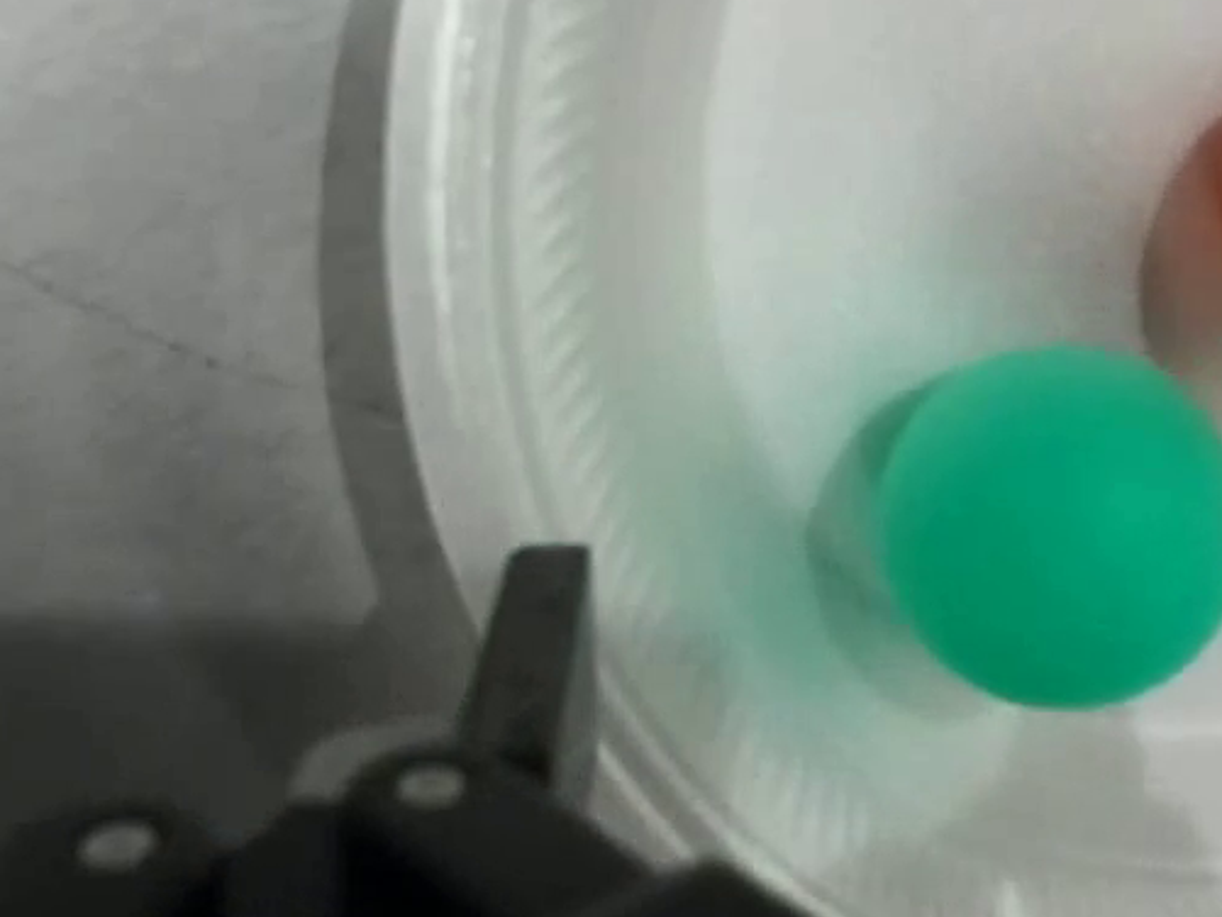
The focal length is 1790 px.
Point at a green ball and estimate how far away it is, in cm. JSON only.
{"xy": [1057, 484], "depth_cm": 18.5}
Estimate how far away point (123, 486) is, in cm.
19.1
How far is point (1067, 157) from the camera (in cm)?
21.0
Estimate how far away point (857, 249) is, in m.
0.205
